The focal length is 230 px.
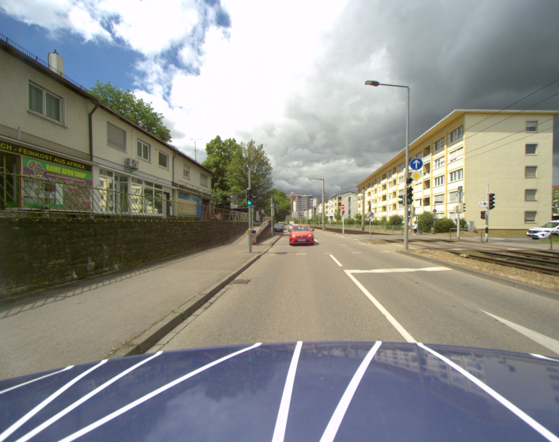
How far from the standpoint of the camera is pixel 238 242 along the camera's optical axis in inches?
722

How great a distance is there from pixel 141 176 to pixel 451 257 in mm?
19585

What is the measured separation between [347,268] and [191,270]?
540cm

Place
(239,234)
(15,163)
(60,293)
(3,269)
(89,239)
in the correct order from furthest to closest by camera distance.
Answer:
(239,234) → (15,163) → (89,239) → (60,293) → (3,269)

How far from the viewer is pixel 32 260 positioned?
5190 millimetres

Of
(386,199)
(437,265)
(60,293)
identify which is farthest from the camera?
(386,199)

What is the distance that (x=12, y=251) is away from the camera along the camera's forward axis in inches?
192

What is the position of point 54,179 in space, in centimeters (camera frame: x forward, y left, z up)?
(1113, 966, 178)

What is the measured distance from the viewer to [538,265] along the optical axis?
7.81 meters

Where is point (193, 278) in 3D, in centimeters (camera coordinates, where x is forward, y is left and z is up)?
(690, 241, -165)

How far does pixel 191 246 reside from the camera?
1217cm

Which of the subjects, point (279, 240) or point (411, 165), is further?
point (279, 240)

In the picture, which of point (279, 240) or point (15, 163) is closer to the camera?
point (15, 163)

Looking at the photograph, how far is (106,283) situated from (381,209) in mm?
59098

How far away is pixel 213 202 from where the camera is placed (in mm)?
31615

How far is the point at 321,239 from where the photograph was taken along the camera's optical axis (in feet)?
76.0

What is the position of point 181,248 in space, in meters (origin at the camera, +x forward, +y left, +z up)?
(11.13, 4.42, -1.25)

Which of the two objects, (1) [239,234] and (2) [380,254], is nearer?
(2) [380,254]

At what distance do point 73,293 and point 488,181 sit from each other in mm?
35493

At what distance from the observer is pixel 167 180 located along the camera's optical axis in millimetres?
20847

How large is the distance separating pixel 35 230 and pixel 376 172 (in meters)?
62.4

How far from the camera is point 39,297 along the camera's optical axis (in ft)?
17.0

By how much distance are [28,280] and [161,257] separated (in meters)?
4.46
